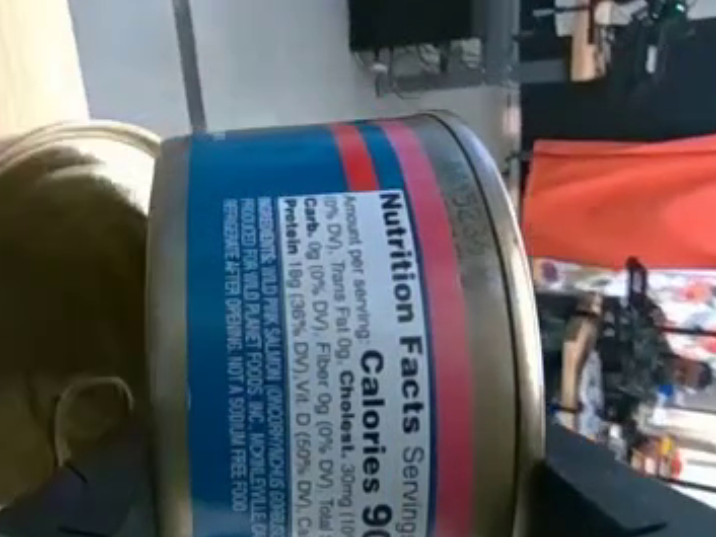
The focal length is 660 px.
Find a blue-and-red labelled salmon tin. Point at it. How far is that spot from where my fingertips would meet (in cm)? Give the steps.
Where the fingertips would meet: pixel (334, 408), depth ≈ 10.9 cm
Blue-and-red labelled salmon tin: pixel (345, 359), depth ≈ 7.3 cm
Forward = object depth - fingertip depth = 7.3 - 10.9 = -3.6 cm
Right of the fingertips ≈ -0.2 cm
Down from the fingertips ≈ -1.1 cm
Total distance = √(forward² + right² + down²) = √((-3.6)² + (-0.2)² + (-1.1)²) = 3.8 cm
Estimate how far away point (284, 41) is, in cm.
221.5
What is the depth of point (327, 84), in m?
2.480
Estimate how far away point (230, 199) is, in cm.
8.2
